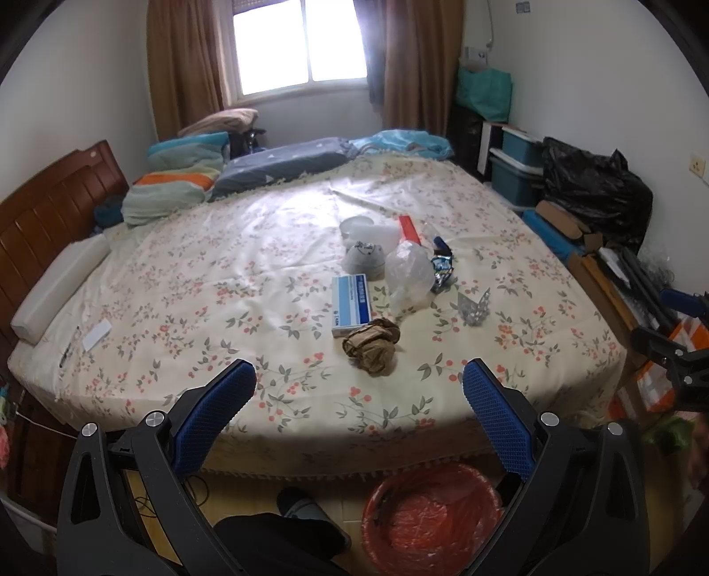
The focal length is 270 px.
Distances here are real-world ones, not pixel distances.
point (x=391, y=231) ↔ point (x=234, y=170) distance: 90 centimetres
point (x=278, y=257) camera range: 64 centimetres
deeper object, point (x=126, y=360) vs the red-lined bin: the red-lined bin
